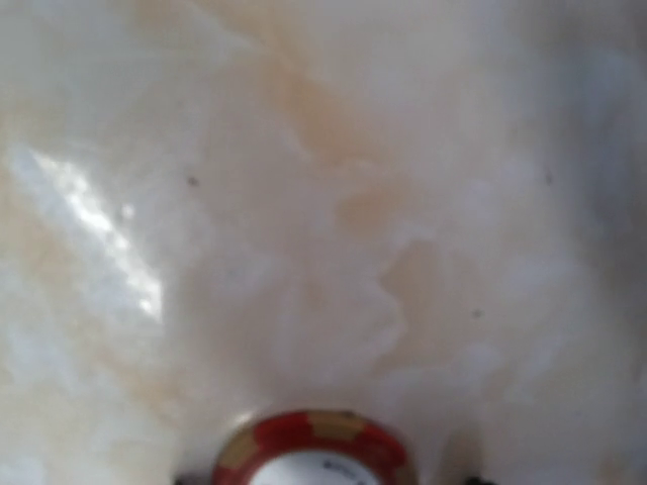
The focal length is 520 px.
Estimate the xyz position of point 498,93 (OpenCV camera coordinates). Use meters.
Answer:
(0.027, -0.022, 0.073)

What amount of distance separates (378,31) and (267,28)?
0.052 ft

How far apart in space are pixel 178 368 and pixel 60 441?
0.03 meters

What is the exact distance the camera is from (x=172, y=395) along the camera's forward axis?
8.8cm

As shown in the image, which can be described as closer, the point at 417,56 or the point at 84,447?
the point at 417,56

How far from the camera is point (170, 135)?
2.94 inches

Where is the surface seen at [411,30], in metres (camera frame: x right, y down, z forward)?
(0.013, -0.030, 0.070)

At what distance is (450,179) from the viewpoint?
0.251ft

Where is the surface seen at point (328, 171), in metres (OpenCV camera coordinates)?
(0.001, -0.011, 0.076)

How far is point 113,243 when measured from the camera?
3.13 inches

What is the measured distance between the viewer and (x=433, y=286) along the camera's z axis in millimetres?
82

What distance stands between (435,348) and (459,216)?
23 millimetres

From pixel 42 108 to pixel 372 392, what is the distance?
2.82 inches

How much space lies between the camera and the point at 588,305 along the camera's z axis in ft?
0.27

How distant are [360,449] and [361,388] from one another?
12mm

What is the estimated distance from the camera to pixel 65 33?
0.07 meters

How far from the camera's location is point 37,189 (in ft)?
0.25

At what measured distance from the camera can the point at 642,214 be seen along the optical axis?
0.08 m

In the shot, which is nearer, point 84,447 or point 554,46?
point 554,46
